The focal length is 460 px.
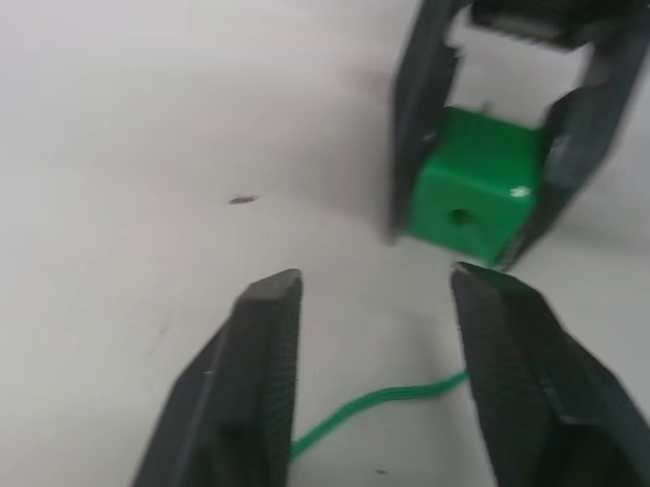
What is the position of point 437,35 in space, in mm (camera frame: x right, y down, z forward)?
(29, -53, 114)

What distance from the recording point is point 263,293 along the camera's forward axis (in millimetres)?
78

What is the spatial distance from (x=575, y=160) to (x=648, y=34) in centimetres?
3.3

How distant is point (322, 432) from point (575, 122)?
0.318ft

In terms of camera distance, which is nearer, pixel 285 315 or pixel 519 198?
pixel 285 315

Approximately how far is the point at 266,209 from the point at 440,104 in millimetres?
63

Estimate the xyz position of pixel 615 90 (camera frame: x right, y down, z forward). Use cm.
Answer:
(7.0, -3.7, 10.6)

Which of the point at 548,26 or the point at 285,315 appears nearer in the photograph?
the point at 285,315

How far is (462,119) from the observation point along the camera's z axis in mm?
127

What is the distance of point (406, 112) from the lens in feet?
0.388

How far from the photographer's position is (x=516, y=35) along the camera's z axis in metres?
0.133

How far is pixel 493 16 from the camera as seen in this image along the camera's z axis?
0.430 ft

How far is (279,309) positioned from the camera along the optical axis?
0.240 feet

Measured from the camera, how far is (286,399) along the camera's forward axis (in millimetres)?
74

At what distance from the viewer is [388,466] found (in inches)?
4.01

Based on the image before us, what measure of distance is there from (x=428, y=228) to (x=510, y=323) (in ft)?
0.213

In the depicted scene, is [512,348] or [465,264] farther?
[465,264]

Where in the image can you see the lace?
[360,408]
